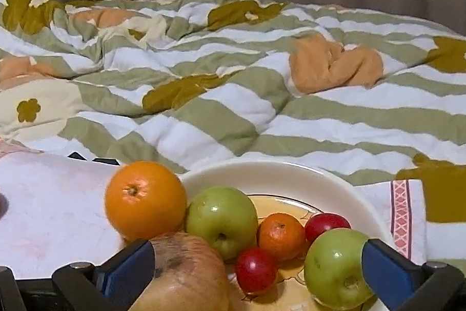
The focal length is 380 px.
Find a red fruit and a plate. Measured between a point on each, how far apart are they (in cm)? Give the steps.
Red fruit: pixel (257, 272), depth ≈ 24.9 cm
Plate: pixel (291, 188), depth ≈ 32.0 cm
Offset across the image ≈ 5.8 cm
Depth offset = 32.0 - 24.9 = 7.1 cm
Total distance = √(offset across the image² + depth offset²) = √(5.8² + 7.1²) = 9.2 cm
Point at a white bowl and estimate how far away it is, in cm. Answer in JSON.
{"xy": [317, 188], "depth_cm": 30.9}
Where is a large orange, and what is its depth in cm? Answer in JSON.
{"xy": [146, 200], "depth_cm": 24.2}
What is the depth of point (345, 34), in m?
1.00
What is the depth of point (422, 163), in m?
0.57
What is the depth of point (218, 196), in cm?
26.7
